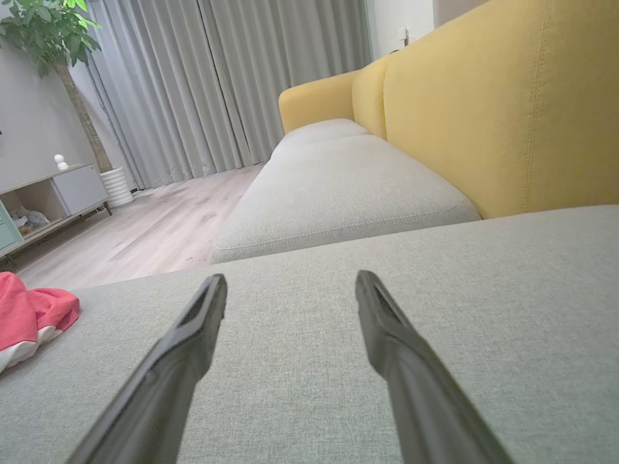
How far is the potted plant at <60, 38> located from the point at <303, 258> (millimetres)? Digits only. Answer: 3466
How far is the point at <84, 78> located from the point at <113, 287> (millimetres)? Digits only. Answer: 3969
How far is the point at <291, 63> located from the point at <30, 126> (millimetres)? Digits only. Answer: 2478
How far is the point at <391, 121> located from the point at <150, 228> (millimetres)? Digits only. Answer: 1727
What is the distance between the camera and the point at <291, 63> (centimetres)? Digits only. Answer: 341.9
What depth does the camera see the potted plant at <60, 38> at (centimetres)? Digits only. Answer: 261.5
